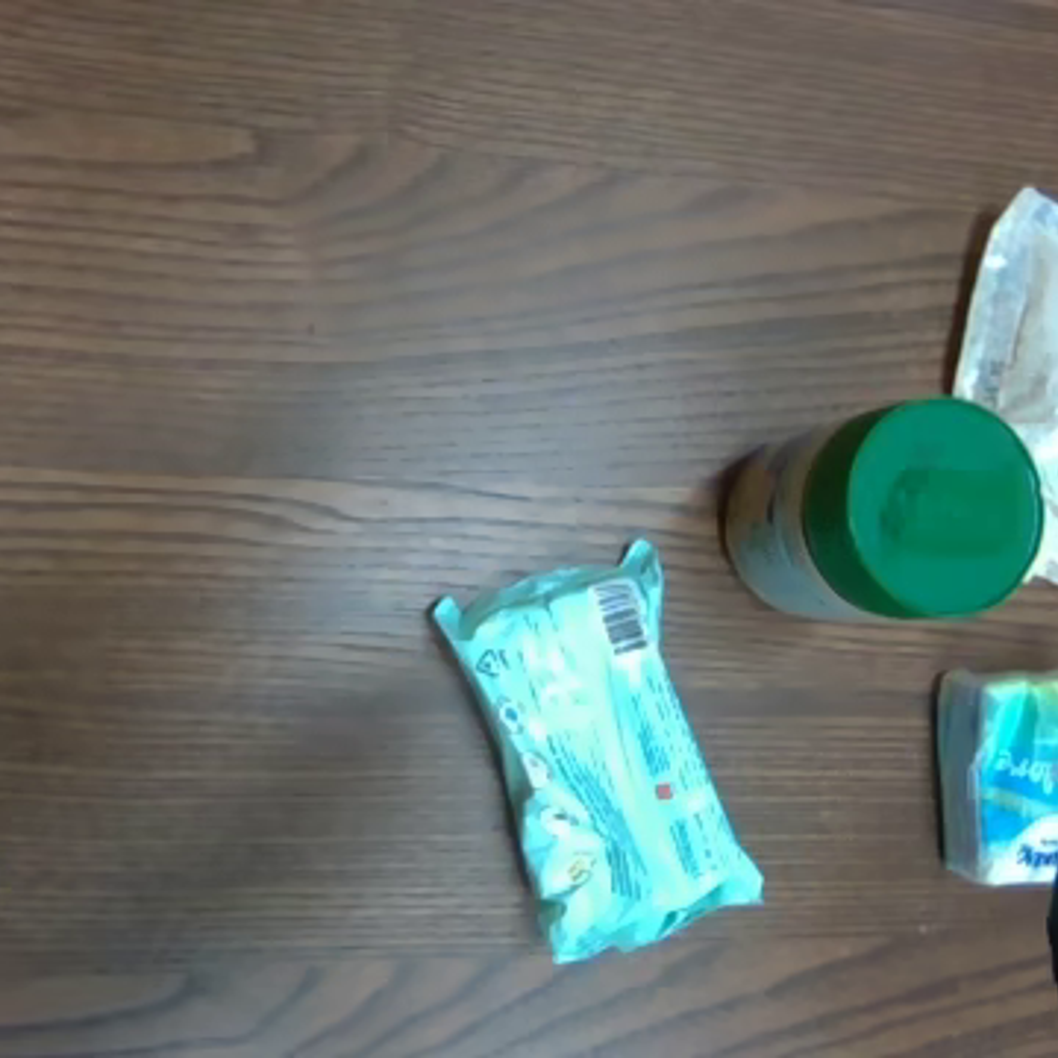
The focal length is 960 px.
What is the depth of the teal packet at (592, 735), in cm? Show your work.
Actual size: about 12.6 cm
Edges: (540, 574), (659, 938)
Size in pixels = sqrt((659 - 540)^2 + (938 - 574)^2) = 383 px
Distance = focal length * actual size / size in pixels = 960 * 12.6 / 383 = 31.6 cm
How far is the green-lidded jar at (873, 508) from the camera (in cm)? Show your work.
Actual size: about 9.7 cm
Edges: (727, 508), (1041, 508)
Size in pixels = 1041 - 727 = 314 px
Distance = focal length * actual size / size in pixels = 960 * 9.7 / 314 = 29.7 cm
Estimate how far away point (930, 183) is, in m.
0.383
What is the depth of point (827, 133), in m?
0.376
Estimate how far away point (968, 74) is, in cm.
39.1
